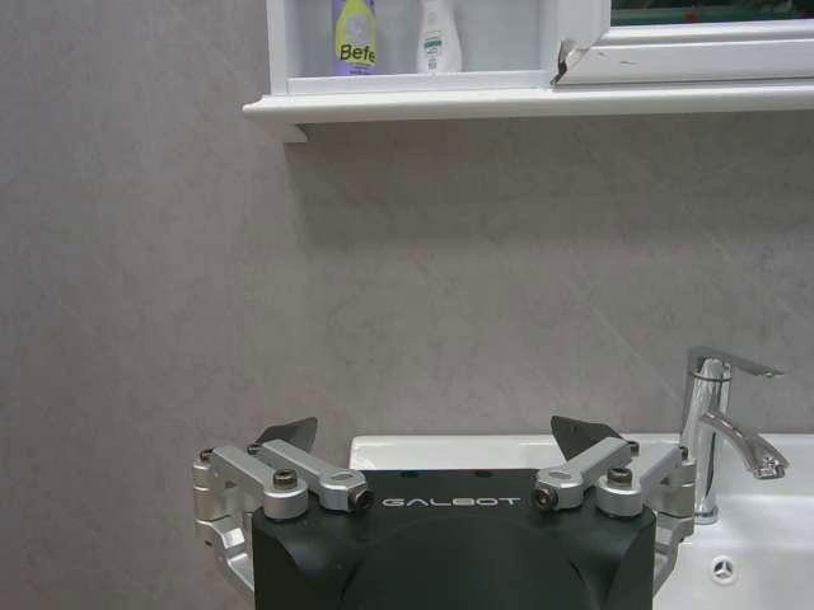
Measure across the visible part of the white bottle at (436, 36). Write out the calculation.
Physical span ≈ 3.9 cm
Endpoints: (420, 36), (458, 36)
Span in pixels = 458 - 420 = 38 px
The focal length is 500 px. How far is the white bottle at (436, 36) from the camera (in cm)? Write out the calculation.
Distance = focal length · physical span / span in pixels = 500 · 3.9 / 38 = 51.3 cm
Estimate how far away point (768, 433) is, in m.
0.588
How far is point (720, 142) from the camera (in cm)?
56.6
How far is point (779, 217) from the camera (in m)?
0.576
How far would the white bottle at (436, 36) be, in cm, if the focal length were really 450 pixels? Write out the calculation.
Distance = focal length · physical span / span in pixels = 450 · 3.9 / 38 = 46.2 cm
